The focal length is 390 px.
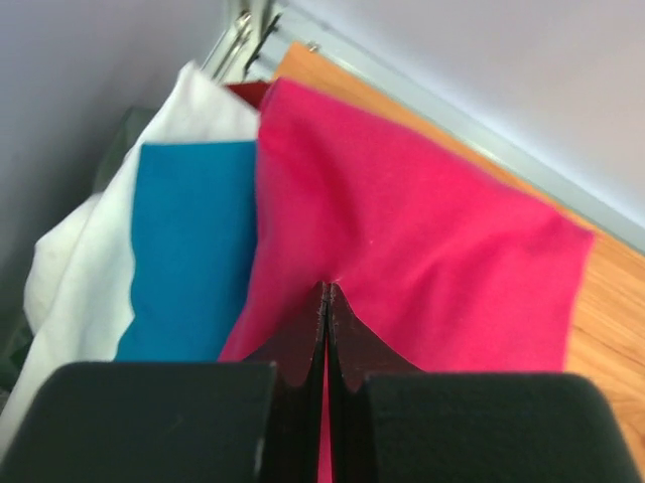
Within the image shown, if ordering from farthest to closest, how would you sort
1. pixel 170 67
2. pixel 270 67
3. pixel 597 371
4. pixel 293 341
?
pixel 597 371, pixel 270 67, pixel 170 67, pixel 293 341

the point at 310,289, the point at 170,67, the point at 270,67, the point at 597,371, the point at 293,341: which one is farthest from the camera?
the point at 597,371

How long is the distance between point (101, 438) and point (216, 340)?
122mm

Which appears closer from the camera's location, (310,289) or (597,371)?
(310,289)

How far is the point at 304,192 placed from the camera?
0.153 metres

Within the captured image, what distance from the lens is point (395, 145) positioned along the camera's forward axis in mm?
173

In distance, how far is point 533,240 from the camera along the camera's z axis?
0.195 m

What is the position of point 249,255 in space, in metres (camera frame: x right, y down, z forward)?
(-0.030, 0.004, 0.150)

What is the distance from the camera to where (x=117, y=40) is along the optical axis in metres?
0.194

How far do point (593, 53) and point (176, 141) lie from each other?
255 millimetres

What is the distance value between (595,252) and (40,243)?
0.406 meters

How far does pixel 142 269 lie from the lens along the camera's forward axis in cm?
15.7

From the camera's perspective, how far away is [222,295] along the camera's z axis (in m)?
0.149

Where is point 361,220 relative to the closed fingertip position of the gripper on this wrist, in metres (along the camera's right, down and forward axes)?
(0.014, -0.030, 0.009)

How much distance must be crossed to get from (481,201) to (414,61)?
0.192 m

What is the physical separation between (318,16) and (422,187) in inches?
8.85

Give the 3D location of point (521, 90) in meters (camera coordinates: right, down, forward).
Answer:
(0.146, -0.117, 0.296)

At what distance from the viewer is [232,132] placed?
0.189m

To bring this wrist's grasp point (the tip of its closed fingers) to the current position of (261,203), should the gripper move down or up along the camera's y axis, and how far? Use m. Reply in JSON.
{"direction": "up", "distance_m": 0.036}

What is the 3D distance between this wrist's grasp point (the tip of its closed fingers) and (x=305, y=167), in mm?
53

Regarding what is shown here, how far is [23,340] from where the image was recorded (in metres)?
0.209

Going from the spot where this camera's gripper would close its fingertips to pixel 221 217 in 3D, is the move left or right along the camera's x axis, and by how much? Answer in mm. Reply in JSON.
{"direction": "left", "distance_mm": 41}

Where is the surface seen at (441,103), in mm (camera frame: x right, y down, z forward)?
(98, -123, 339)

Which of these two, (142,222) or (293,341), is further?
(142,222)

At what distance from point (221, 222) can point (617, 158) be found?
325 millimetres

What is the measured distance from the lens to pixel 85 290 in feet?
0.547
